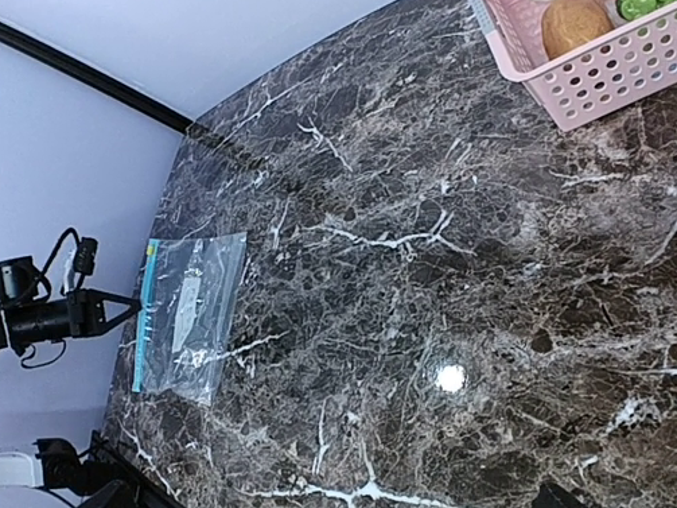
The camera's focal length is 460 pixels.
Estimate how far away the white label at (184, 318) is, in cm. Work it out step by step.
True span ~ 11.2 cm
Edges: (179, 350), (193, 275)
Span in the image = sqrt((193 - 179)**2 + (350 - 275)**2) = 76 px
Depth = focal length * true span / span in the image = 460 * 11.2 / 76 = 67.8 cm
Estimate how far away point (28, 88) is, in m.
0.776
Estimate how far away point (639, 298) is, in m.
0.250
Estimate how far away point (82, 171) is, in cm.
86.6
